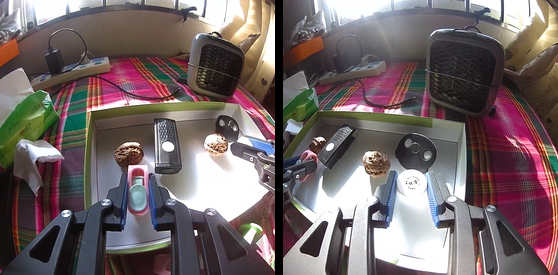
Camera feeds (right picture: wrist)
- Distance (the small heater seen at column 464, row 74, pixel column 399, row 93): 6 inches
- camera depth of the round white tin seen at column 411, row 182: 4 inches
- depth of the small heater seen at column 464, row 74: 6 inches
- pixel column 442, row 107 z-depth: 8 inches
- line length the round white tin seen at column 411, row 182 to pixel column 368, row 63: 16 inches
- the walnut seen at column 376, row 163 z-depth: 5 inches
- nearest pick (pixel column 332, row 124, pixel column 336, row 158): pixel column 336, row 158
